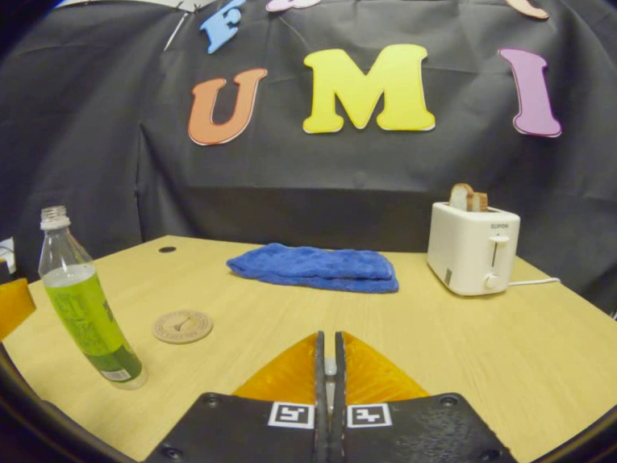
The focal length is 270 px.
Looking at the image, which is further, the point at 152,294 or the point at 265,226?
the point at 265,226

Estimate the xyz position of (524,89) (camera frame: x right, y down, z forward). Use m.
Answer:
(0.531, -0.406, 0.362)

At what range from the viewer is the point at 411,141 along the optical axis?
56.7 centimetres

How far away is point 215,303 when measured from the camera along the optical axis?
409 mm

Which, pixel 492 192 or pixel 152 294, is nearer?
pixel 152 294

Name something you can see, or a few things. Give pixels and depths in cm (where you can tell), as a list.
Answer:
- white lid (329, 366)
- wooden table (501, 360): 20.4 cm
- folded blue towel (314, 265): 54.0 cm
- round coaster (182, 326): 32.1 cm
- white toaster (473, 248): 36.6 cm
- bottle (89, 312)

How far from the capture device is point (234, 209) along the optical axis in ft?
2.534

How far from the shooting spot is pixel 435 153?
1.798ft

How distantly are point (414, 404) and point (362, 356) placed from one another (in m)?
0.050

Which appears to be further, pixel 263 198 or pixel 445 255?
pixel 263 198

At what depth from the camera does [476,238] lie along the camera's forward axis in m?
0.359

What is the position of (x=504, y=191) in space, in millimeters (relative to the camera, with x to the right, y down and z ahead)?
(494, -111, 502)

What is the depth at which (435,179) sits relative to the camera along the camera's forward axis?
0.564m

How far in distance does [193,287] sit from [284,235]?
343mm

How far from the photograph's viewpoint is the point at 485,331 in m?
0.275

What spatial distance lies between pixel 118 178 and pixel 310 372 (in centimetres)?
106.3

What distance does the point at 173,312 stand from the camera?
0.361 meters

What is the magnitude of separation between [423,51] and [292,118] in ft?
1.461
